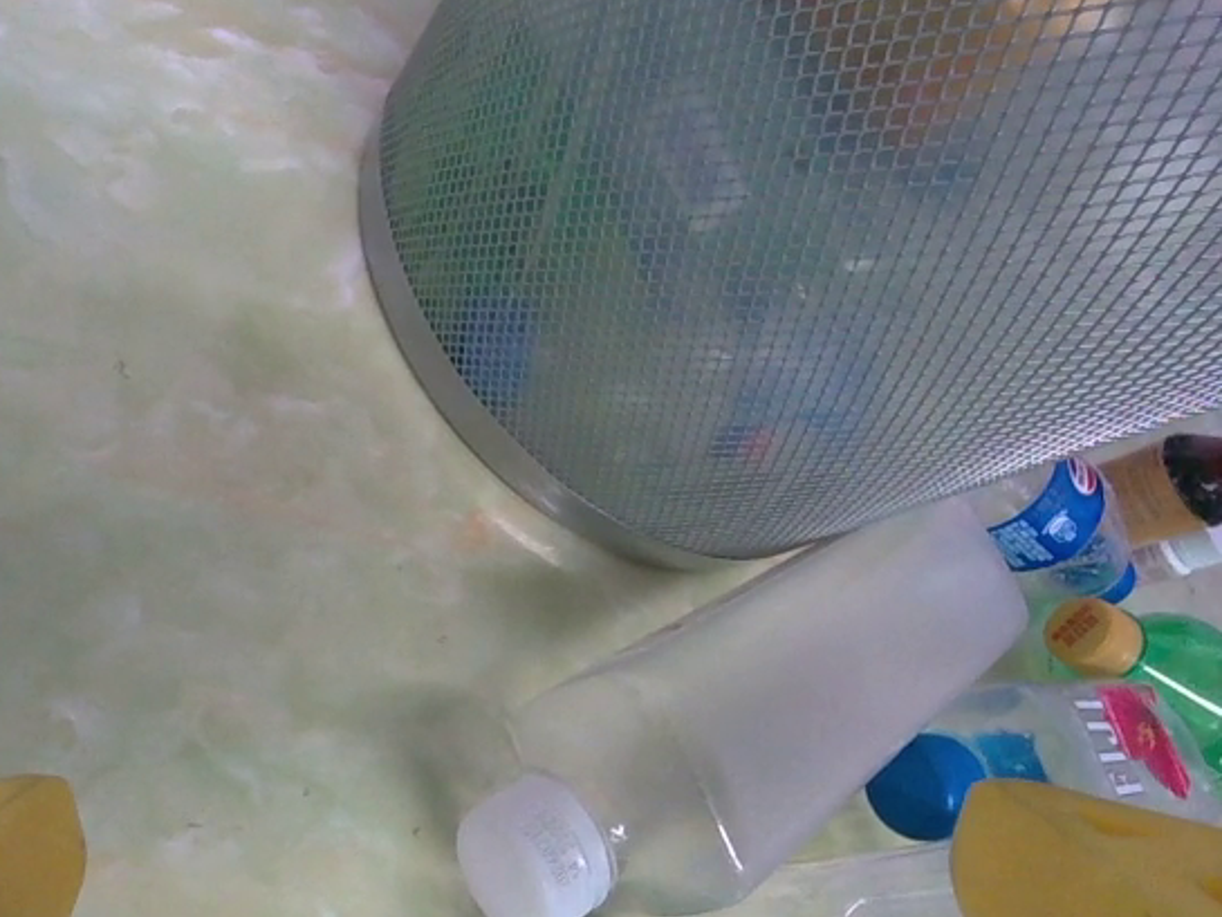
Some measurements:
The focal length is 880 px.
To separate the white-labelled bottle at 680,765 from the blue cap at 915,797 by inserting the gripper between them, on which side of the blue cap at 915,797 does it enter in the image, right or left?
Left
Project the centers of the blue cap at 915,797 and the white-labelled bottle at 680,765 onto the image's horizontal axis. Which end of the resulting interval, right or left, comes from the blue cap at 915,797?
Right
